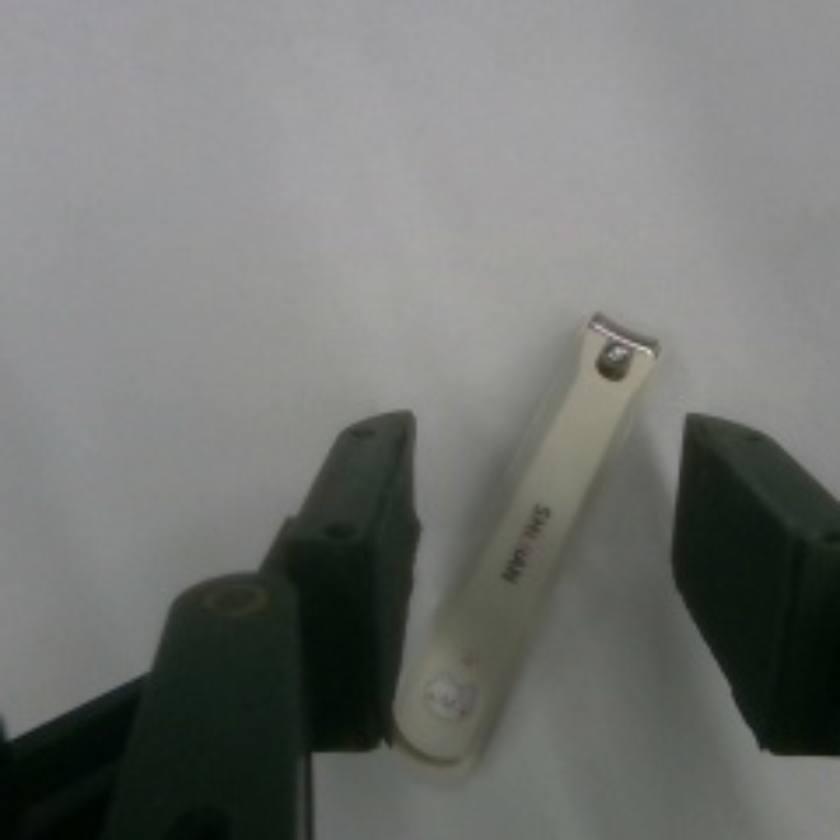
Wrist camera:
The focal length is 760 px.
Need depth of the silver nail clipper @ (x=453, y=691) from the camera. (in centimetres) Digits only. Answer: 11
